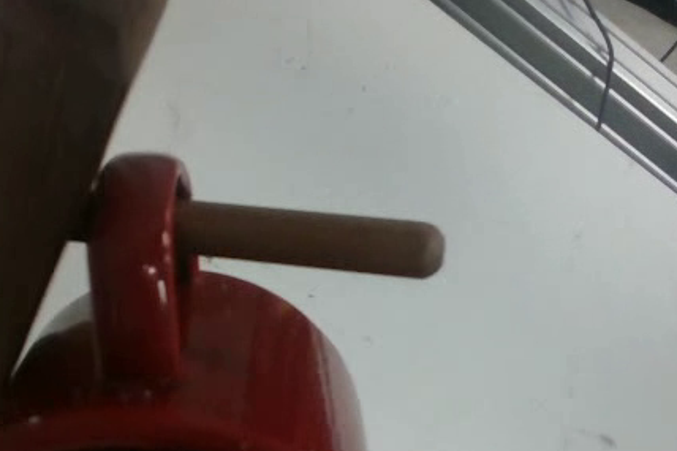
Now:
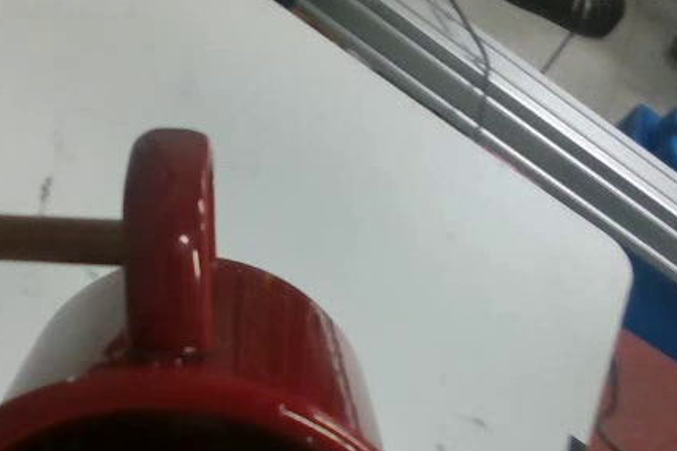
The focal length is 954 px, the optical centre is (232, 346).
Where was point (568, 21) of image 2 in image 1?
[668, 12]
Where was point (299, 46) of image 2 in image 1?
[419, 27]
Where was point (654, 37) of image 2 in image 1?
out of view
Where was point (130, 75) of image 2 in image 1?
[243, 52]
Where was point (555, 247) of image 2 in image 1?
out of view
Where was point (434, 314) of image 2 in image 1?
[556, 320]
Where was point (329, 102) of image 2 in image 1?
[449, 87]
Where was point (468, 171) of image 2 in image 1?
[594, 167]
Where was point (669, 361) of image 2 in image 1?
out of view
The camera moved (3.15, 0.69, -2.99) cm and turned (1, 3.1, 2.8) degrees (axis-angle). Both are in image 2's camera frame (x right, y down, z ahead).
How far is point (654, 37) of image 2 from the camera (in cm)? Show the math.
Same point in image 1: out of view, so can't triangulate
Estimated depth ~ 243.5 cm
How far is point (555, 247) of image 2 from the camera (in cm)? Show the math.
Same point in image 1: out of view, so can't triangulate
Estimated depth ~ 68.9 cm
